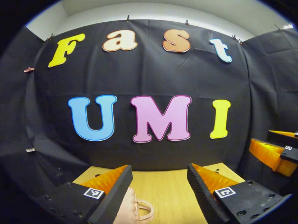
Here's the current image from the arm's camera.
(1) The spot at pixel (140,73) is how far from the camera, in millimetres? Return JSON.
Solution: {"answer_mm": 658}
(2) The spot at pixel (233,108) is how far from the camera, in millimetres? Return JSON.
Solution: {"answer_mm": 665}
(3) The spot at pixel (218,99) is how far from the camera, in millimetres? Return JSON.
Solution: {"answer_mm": 670}
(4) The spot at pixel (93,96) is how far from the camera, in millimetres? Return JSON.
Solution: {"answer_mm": 667}
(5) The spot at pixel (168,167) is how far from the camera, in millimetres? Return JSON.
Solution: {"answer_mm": 728}
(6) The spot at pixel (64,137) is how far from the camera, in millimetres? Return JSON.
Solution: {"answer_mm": 701}
